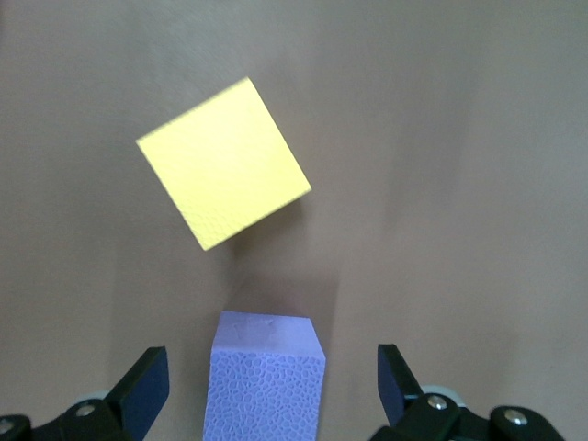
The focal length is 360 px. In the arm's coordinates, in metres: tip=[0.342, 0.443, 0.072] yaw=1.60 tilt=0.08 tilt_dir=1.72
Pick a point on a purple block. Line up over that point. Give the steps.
Purple block: pixel (268, 357)
Spot straight below the gripper: (270, 297)
Offset right in the image ≈ -0.001 m
Offset up in the image ≈ -0.010 m
Image right, in the arm's axes = (cos(yaw), sin(yaw)) = (cos(1.60), sin(1.60)) = (-0.029, 1.000)
Image up, in the arm's axes = (-sin(yaw), cos(yaw)) = (-1.000, -0.029)
Move = offset right · image right + offset up · image up = -0.001 · (-0.029, 1.000) + (-0.010) · (-1.000, -0.029) = (0.010, -0.001) m
Target = tip + move = (0.342, 0.443) + (0.010, -0.001) = (0.352, 0.442) m
Length of the move = √(0.010² + (-0.001)²) = 0.010 m
Lined up already (within 0.02 m)? 0.010 < 0.02, so yes
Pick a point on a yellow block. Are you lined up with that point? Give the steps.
Yellow block: pixel (223, 161)
Spot straight below the gripper: (270, 297)
Offset right in the image ≈ -0.021 m
Offset up in the image ≈ 0.088 m
Image right, in the arm's axes = (cos(yaw), sin(yaw)) = (cos(1.60), sin(1.60)) = (-0.029, 1.000)
Image up, in the arm's axes = (-sin(yaw), cos(yaw)) = (-1.000, -0.029)
Move = offset right · image right + offset up · image up = -0.021 · (-0.029, 1.000) + 0.088 · (-1.000, -0.029) = (-0.087, -0.024) m
Target = tip + move = (0.342, 0.443) + (-0.087, -0.024) = (0.255, 0.419) m
Length of the move = √((-0.087)² + (-0.024)²) = 0.090 m
Lined up (within 0.02 m)? 0.090 ≥ 0.02, so no
